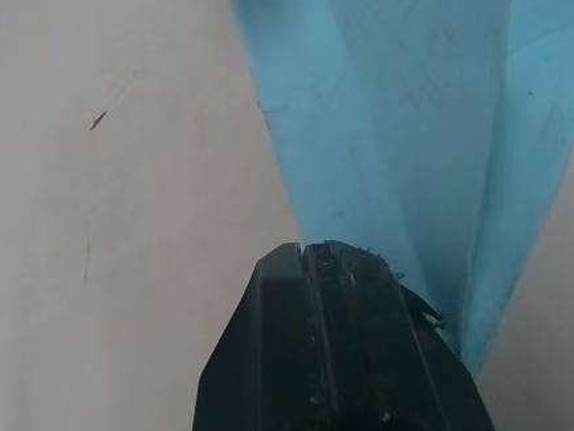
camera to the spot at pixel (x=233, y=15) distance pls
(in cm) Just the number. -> 15.7
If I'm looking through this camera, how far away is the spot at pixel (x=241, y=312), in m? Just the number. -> 0.071
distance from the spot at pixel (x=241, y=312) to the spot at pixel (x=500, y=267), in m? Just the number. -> 0.046
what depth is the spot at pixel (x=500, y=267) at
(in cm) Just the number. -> 8.9
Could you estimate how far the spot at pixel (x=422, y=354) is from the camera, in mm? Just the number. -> 64
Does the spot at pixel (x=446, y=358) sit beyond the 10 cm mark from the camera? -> no
